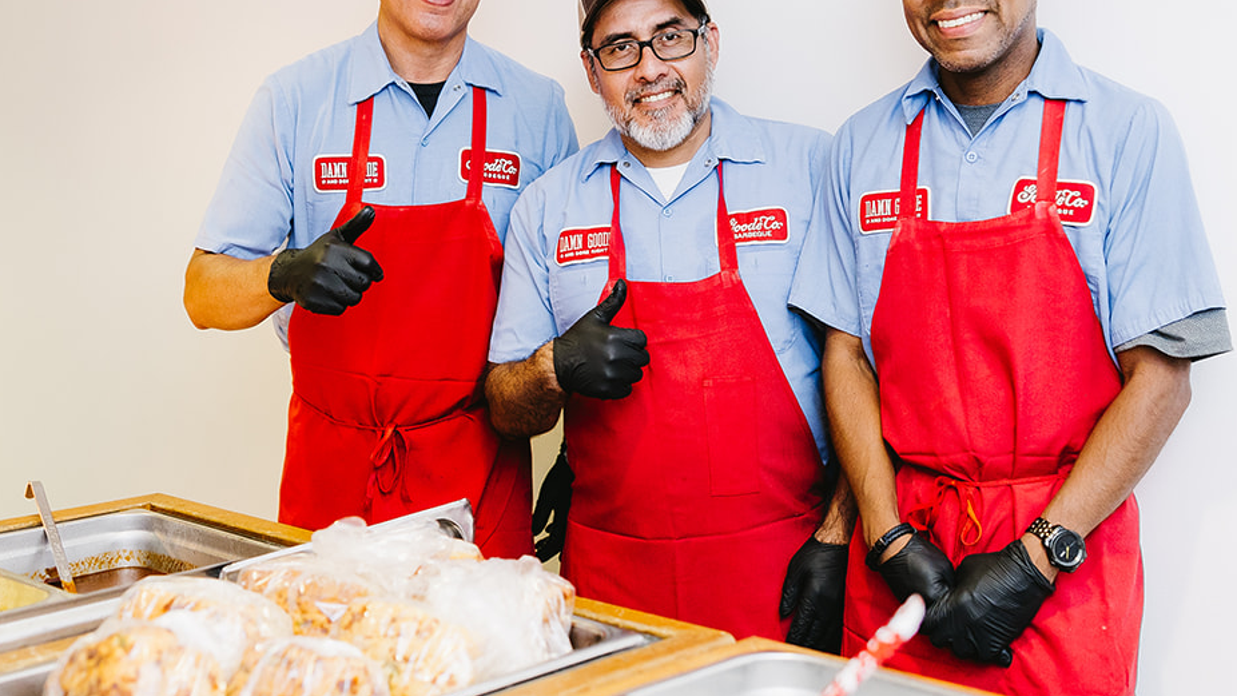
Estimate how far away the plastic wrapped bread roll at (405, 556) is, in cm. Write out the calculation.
Edges: (309, 546), (481, 556)
True span ≈ 20.0 cm
Span in pixels = sqrt((481 - 309)^2 + (556 - 546)^2) = 172 px
Focal length ≈ 1300 px
Distance = focal length * true span / span in pixels = 1300 * 20.0 / 172 = 151.2 cm
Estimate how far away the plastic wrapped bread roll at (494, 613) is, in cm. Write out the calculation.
Edges: (423, 596), (574, 596)
True span ≈ 15.5 cm
Span in pixels = 574 - 423 = 151 px
Distance = focal length * true span / span in pixels = 1300 * 15.5 / 151 = 133.4 cm
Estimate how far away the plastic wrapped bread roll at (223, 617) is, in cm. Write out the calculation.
Edges: (117, 611), (292, 633)
True span ≈ 17.2 cm
Span in pixels = sqrt((292 - 117)^2 + (633 - 611)^2) = 176 px
Distance = focal length * true span / span in pixels = 1300 * 17.2 / 176 = 127.0 cm
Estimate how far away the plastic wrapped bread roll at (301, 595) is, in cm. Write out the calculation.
Edges: (243, 587), (379, 587)
True span ≈ 14.4 cm
Span in pixels = 379 - 243 = 136 px
Distance = focal length * true span / span in pixels = 1300 * 14.4 / 136 = 137.6 cm
